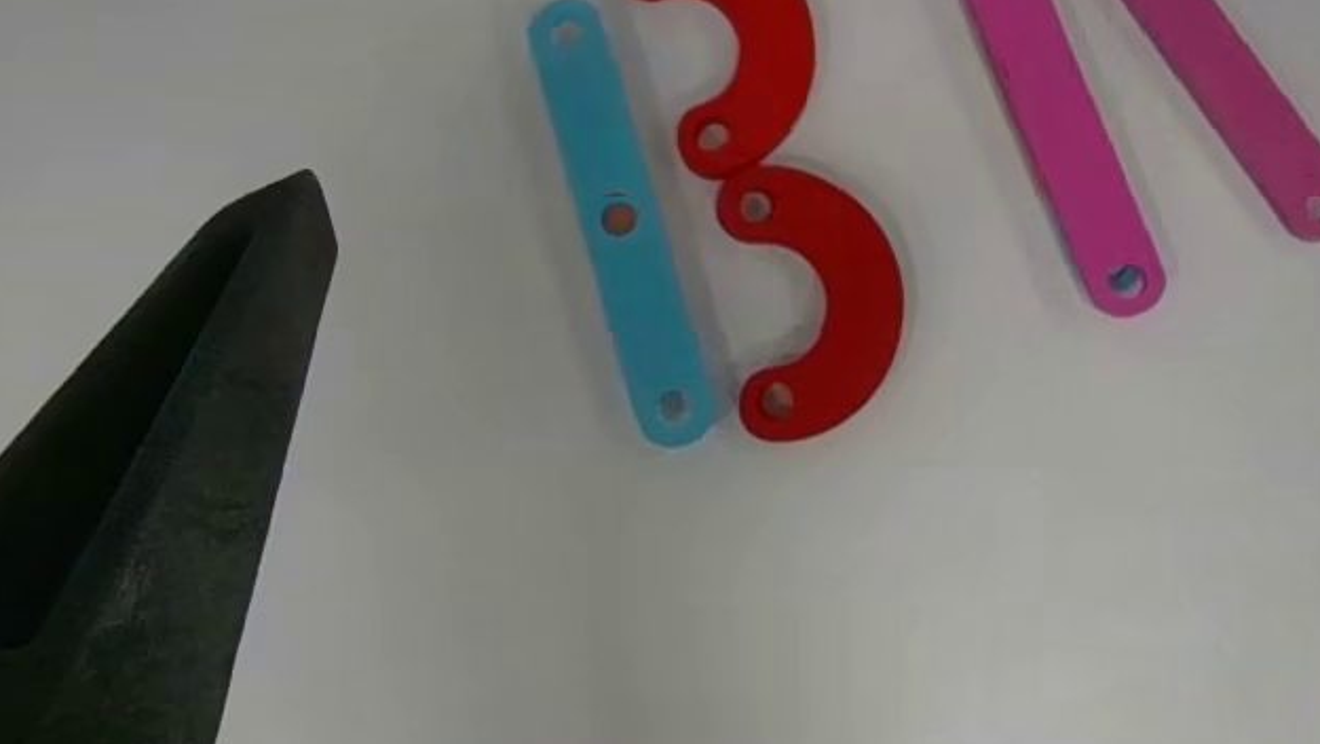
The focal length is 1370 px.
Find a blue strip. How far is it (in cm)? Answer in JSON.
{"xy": [579, 77], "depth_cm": 35.4}
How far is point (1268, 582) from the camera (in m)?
0.34
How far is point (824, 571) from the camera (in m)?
0.35
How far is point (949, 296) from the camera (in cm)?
35.6
